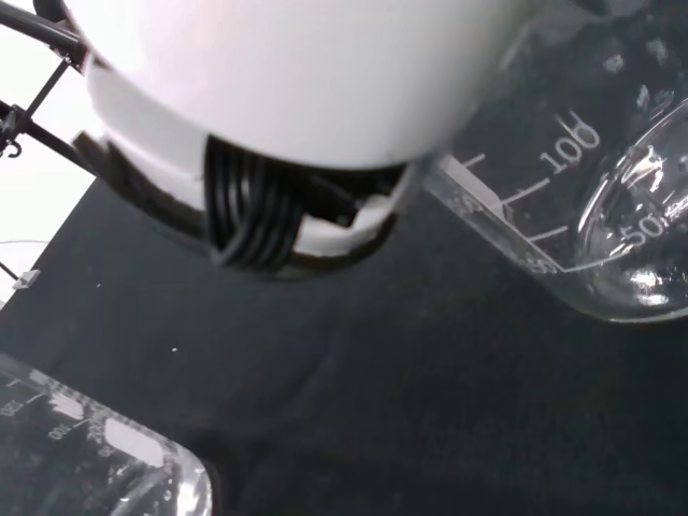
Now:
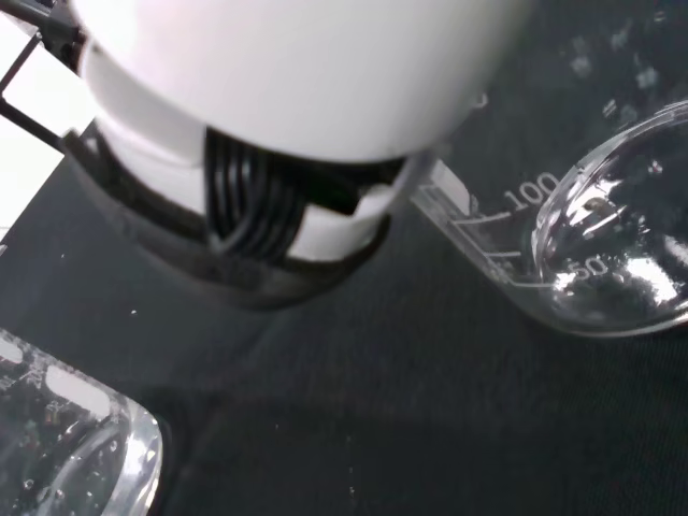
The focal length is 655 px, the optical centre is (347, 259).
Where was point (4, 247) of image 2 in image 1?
[38, 272]
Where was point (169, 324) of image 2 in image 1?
[210, 364]
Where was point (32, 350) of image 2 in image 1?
[90, 404]
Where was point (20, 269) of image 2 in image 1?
[56, 296]
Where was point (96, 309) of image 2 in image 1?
[135, 343]
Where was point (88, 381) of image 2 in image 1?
[141, 430]
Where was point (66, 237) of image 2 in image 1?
[101, 265]
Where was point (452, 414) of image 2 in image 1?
[501, 478]
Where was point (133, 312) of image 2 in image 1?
[174, 349]
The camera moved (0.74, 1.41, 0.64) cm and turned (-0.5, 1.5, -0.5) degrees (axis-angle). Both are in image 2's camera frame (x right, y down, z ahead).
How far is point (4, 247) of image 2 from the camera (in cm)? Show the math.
Match in image 1: (38, 272)
Lens distortion: small
With the camera's turn undone = (38, 272) rotated by (0.5, -1.5, 0.5) degrees = (17, 264)
Disparity in y = 264 - 247 = 17 px
Pixels from centre = 264 - 259 = 5 px
Depth = (focal length · move down - pixels from centre · move ahead) / disparity = (655 · 1.41 - 5 · 0.64) / 17 = (923.55 - 3.2) / 17 = 920.35 / 17 = 54.1 cm
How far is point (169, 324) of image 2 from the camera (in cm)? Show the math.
Match in image 1: (210, 364)
Lens distortion: small
With the camera's turn undone = (210, 364) rotated by (0.5, -1.5, 0.5) degrees = (191, 357)
Disparity in y = 357 - 324 = 33 px
Pixels from centre = 357 - 259 = 98 px
Depth = (focal length · move down - pixels from centre · move ahead) / disparity = (655 · 1.41 - 98 · 0.64) / 33 = (923.55 - 62.72) / 33 = 860.83 / 33 = 26.1 cm
